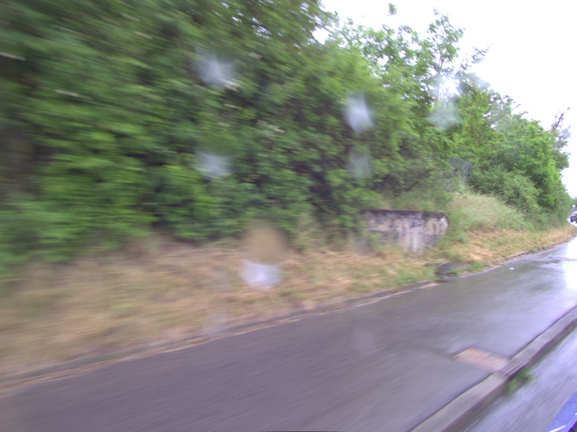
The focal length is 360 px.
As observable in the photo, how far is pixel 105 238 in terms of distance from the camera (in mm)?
4199

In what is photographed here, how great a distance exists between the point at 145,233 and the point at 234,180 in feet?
4.85

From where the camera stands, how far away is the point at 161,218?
477 cm

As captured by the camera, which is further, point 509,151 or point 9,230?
point 509,151

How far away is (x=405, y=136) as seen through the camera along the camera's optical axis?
987 cm

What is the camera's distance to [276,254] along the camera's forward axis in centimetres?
564

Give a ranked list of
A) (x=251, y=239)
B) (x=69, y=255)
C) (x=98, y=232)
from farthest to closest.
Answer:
(x=251, y=239) > (x=98, y=232) > (x=69, y=255)

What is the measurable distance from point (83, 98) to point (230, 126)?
1.91 metres

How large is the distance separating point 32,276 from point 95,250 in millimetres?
639

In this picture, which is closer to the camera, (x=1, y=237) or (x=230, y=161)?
(x=1, y=237)

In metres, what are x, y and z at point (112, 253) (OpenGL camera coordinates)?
(-2.00, -0.41, -4.18)

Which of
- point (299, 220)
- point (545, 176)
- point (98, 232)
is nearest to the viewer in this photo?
point (98, 232)

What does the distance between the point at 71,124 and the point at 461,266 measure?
24.8ft

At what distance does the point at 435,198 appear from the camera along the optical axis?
9.92 m

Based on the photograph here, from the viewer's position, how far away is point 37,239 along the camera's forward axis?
3719mm

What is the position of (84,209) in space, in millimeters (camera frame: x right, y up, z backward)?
(-2174, 66, -3917)

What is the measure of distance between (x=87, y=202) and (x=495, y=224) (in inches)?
491

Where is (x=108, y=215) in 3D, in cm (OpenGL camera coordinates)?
(-193, 0, -393)

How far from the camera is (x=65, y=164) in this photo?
383 cm

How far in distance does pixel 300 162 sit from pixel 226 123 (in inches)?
65.3

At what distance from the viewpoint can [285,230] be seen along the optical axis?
234 inches

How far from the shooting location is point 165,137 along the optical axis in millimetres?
4583

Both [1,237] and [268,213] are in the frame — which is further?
[268,213]
